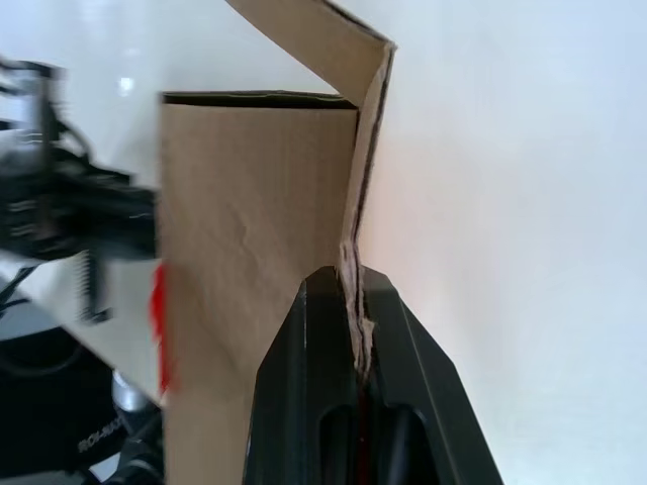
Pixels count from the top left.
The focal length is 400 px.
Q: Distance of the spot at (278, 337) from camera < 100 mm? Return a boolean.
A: true
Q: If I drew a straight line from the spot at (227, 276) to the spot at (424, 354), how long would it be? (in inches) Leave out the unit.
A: 2.9
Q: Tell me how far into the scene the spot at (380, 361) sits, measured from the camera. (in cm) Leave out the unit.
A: 6.2
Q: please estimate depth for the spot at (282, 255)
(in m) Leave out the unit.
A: 0.117
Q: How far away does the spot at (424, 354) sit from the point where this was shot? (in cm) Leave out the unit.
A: 6.5
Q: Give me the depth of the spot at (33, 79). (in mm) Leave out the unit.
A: 177
